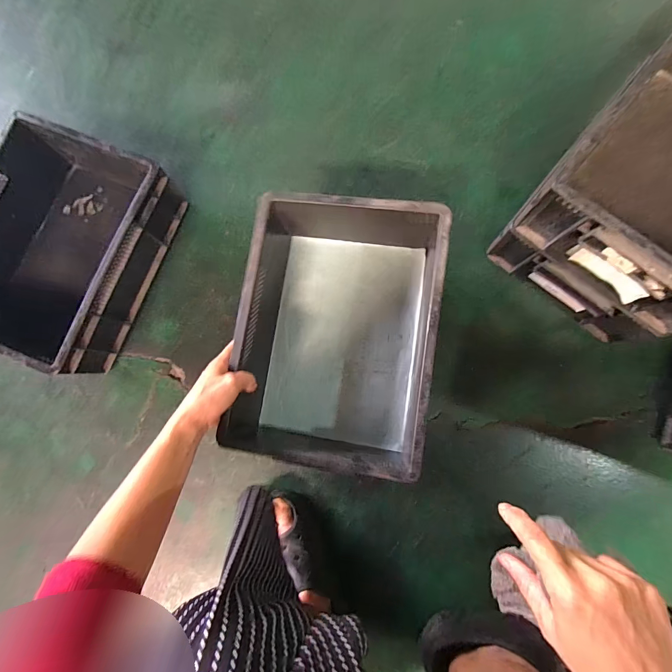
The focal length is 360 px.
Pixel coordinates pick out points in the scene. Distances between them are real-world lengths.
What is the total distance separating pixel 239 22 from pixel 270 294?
57.5 centimetres

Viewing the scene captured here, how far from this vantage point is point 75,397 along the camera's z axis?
605 millimetres

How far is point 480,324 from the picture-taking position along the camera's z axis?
0.583 meters

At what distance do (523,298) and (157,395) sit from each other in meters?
0.633

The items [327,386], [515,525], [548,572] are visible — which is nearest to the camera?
[548,572]

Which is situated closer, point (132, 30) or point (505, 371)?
point (505, 371)

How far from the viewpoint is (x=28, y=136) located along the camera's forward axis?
0.585 meters

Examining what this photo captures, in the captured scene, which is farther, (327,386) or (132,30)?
(132,30)

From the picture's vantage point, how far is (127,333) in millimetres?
606

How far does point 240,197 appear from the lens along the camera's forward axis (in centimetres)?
64.0

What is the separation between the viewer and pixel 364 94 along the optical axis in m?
0.668

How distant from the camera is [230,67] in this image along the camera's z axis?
681 mm

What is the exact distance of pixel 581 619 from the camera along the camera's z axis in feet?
0.758

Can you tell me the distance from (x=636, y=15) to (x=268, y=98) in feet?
2.297

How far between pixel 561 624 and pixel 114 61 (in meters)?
1.067

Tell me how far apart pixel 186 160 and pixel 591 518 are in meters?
0.904

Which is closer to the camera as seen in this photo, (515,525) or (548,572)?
(548,572)

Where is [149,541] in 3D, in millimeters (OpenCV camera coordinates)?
(-186, 204, 355)

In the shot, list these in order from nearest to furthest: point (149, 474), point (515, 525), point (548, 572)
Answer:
1. point (548, 572)
2. point (515, 525)
3. point (149, 474)

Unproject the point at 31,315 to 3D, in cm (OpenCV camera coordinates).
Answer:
(-55.7, -3.7, 65.0)

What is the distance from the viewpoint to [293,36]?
692mm

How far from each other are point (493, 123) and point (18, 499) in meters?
1.051

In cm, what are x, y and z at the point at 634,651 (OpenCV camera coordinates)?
(18.4, 19.4, 21.9)
